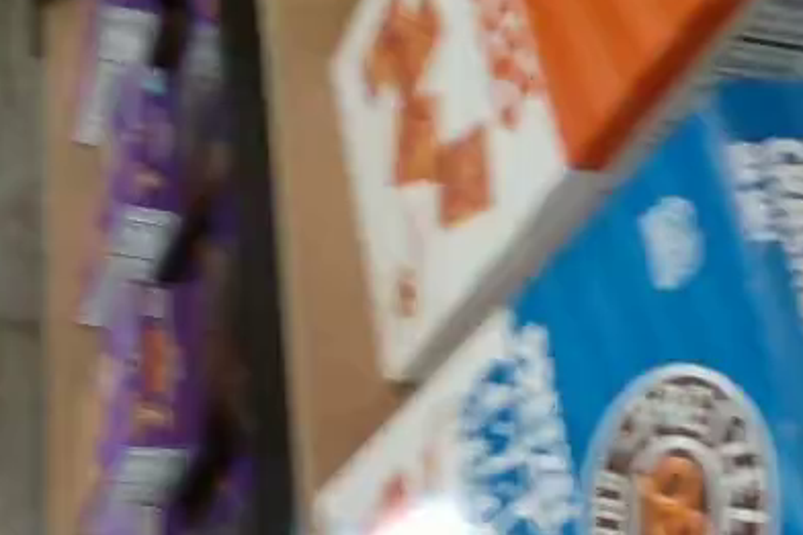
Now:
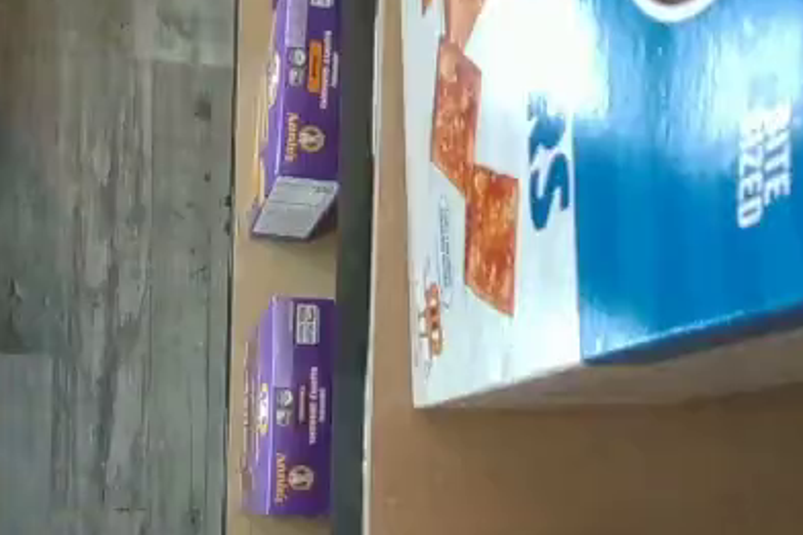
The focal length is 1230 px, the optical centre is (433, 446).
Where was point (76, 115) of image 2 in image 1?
out of view
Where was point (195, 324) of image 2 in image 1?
out of view
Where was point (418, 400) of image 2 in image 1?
out of view
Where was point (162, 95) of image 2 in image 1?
out of view
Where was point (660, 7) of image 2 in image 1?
out of view
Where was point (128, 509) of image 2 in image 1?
out of view
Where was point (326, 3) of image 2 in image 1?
[146, 528]
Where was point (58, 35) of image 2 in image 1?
out of view
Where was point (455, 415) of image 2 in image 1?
out of view
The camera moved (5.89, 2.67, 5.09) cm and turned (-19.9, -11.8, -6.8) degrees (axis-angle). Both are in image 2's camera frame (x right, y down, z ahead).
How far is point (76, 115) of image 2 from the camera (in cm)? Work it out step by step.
Match in image 1: out of view, so can't triangulate
Estimated depth ≈ 102.5 cm
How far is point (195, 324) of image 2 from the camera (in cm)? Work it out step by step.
Match in image 1: out of view, so can't triangulate
Estimated depth ≈ 104.1 cm
